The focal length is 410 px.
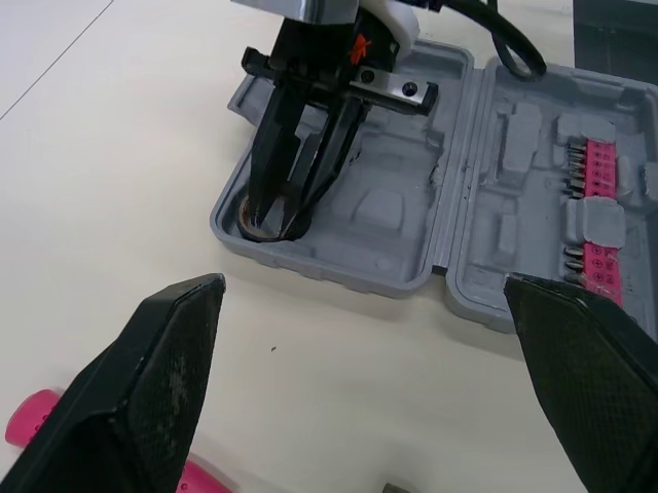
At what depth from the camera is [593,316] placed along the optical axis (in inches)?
2.73

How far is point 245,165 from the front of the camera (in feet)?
0.761

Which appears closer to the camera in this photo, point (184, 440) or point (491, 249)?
point (184, 440)

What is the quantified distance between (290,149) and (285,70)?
0.037 meters

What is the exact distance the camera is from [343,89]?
0.174 m

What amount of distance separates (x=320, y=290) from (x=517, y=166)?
13.8 cm

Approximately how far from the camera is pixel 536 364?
0.086 m

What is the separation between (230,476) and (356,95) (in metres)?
0.173

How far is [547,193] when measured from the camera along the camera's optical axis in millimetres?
236

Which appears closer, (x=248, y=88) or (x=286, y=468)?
(x=286, y=468)

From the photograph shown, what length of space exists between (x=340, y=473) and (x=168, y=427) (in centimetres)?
12.9

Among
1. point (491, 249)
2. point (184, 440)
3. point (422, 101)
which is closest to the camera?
point (184, 440)

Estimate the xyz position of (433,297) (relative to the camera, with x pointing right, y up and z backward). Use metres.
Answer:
(0.052, -0.025, -0.208)

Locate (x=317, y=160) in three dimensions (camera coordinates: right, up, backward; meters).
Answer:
(-0.007, 0.041, -0.193)

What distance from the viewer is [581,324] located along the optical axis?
0.071m

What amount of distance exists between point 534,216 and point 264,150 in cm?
15.3

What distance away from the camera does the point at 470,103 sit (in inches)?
10.30

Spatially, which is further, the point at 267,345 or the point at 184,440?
the point at 267,345

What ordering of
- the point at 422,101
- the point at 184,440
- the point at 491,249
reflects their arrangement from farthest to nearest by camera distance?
the point at 491,249
the point at 422,101
the point at 184,440

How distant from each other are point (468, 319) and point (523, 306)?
11.5 centimetres

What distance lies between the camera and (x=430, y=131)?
256mm

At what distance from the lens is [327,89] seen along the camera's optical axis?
0.174 m

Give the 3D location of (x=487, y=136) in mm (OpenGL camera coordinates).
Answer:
(96, 69, -249)
